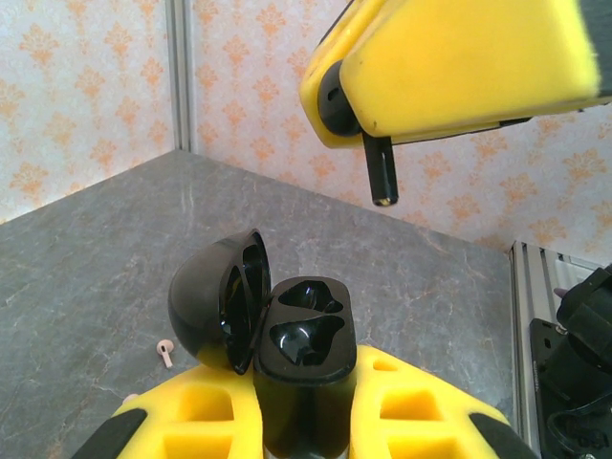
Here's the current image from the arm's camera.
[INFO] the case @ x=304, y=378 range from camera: 6.6 centimeters
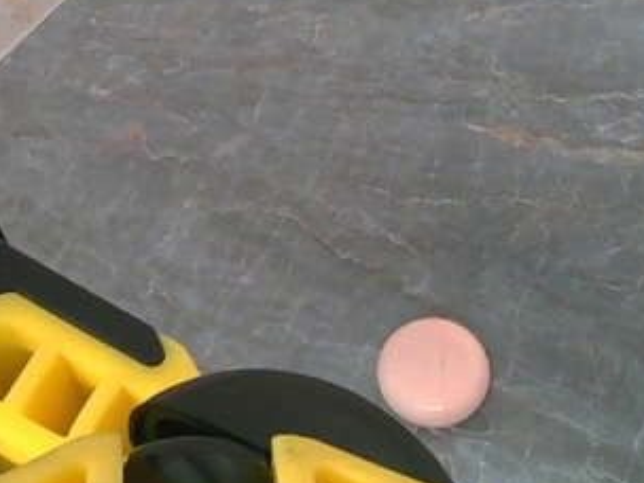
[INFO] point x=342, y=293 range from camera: 43.6 centimeters
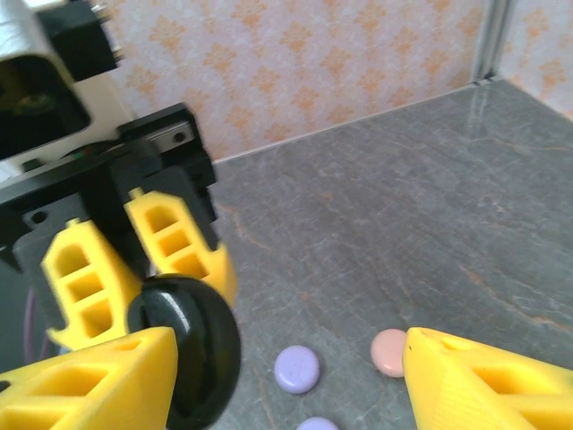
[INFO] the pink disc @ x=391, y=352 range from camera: 36.3 centimeters
